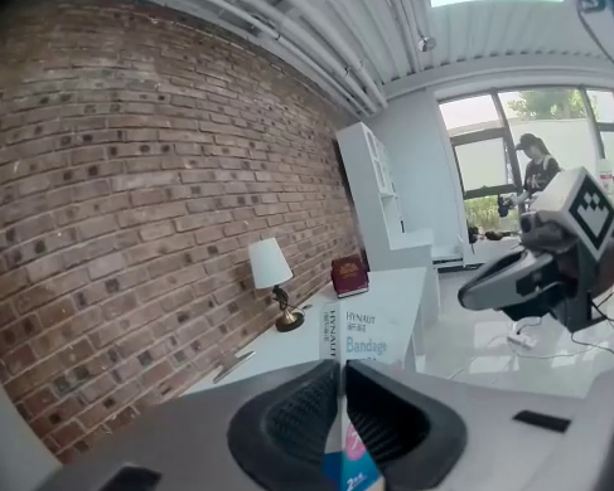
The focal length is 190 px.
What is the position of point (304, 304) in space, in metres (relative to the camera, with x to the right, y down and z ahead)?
(-0.018, 0.316, 0.996)

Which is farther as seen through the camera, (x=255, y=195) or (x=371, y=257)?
(x=371, y=257)

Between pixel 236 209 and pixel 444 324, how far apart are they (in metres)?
1.827

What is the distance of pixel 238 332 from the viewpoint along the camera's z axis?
722 millimetres

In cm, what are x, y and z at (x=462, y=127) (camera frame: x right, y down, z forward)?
(217.9, -182.3, 200.6)

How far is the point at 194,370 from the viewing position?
0.552m

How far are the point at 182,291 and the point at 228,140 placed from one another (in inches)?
27.24

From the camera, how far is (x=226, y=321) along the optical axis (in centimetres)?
69.4

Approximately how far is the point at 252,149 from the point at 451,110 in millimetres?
3033

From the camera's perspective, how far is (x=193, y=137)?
2.303 feet

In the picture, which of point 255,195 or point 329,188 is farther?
point 329,188

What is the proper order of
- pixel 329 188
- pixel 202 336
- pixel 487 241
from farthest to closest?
pixel 487 241 > pixel 329 188 > pixel 202 336

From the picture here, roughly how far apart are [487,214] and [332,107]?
2.553 m

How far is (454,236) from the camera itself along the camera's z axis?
2097 millimetres

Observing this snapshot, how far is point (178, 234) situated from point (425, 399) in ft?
2.516

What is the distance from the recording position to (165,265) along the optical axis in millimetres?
574

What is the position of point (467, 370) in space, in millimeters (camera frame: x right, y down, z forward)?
(1006, 805, 795)

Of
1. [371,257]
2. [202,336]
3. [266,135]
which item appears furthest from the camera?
[371,257]

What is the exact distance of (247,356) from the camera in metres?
0.625

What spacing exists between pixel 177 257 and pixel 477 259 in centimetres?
308.2

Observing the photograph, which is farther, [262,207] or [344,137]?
[344,137]

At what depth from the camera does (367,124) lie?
246.9cm

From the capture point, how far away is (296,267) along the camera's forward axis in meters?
1.062
